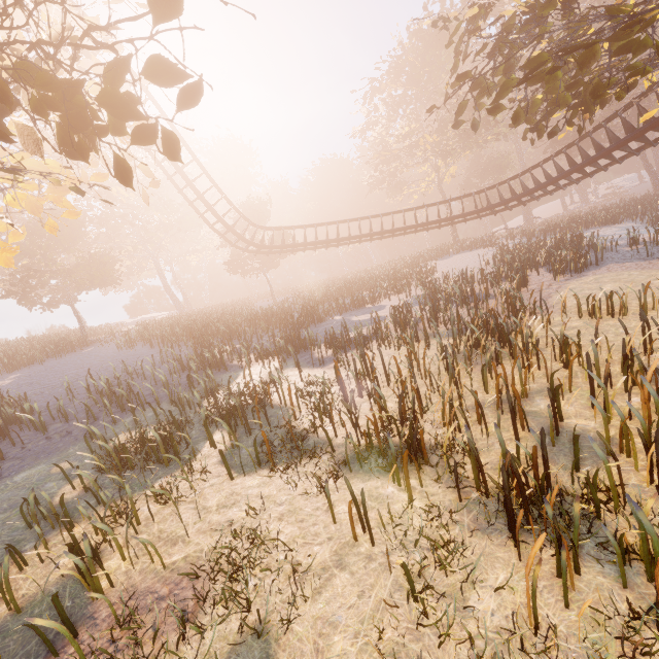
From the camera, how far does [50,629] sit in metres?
4.72

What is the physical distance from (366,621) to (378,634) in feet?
0.68

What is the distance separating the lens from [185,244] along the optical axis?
57656mm

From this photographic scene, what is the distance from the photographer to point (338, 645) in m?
3.79

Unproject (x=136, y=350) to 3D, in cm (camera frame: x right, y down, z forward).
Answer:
(-1295, 142, 2209)

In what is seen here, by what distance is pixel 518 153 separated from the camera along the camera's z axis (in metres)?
51.8

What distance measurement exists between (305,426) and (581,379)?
22.0 feet

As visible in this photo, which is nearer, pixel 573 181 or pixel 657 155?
pixel 573 181

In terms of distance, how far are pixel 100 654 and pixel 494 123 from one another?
47.4 metres

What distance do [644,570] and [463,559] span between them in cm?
185

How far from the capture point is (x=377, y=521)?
5309 millimetres

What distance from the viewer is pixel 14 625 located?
4.90 meters

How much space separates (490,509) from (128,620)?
17.8 ft

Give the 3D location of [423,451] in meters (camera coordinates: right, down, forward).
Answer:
(1.76, 2.27, 6.14)

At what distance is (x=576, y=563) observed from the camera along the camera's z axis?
3.83 m

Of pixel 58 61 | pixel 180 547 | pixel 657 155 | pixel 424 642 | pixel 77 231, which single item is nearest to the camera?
pixel 58 61

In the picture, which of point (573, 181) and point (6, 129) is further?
point (573, 181)

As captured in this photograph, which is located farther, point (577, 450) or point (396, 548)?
point (577, 450)

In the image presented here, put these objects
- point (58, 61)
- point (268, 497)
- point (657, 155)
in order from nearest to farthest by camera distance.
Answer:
1. point (58, 61)
2. point (268, 497)
3. point (657, 155)

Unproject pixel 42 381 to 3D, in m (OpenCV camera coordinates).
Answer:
(-16.18, 2.93, 18.59)

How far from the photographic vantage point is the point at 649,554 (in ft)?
11.6

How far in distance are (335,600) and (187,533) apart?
9.93ft

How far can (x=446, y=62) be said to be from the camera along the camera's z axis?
125 feet
